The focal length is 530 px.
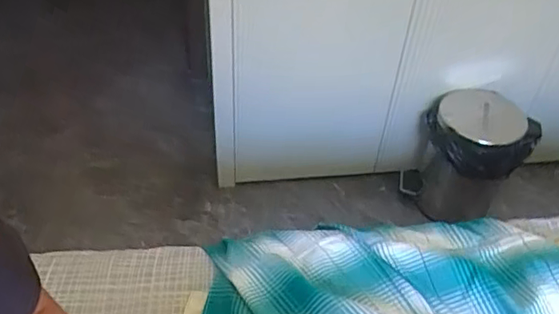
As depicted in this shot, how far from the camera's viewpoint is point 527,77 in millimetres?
1372

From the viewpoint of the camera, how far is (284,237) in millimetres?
789

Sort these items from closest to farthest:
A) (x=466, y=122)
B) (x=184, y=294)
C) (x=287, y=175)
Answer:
(x=184, y=294) < (x=466, y=122) < (x=287, y=175)

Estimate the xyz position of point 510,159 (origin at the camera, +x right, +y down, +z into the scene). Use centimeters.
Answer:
(56.1, 0.5, 127.7)

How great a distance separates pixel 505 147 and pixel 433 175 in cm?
19.1

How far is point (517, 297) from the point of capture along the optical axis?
66.9 centimetres

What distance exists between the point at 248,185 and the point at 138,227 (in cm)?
32.9

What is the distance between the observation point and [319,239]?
30.33 inches

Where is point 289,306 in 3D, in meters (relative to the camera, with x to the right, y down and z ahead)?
(0.013, 0.192, 0.677)

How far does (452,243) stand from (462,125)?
0.60 meters

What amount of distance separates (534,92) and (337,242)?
0.91 m

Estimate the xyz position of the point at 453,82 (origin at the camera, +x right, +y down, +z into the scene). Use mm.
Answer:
(444, -189, 1340)

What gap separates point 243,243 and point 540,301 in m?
0.40

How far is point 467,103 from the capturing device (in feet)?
4.37

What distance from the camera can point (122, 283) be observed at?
711mm

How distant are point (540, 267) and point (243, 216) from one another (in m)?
0.86

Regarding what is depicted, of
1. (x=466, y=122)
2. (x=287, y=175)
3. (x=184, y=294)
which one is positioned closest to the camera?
(x=184, y=294)

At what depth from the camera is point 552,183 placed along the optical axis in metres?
1.58

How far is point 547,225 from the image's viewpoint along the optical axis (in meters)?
0.86

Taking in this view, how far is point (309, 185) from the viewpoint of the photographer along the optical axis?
159.3cm

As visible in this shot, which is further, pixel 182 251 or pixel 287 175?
pixel 287 175

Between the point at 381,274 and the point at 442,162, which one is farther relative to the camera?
the point at 442,162
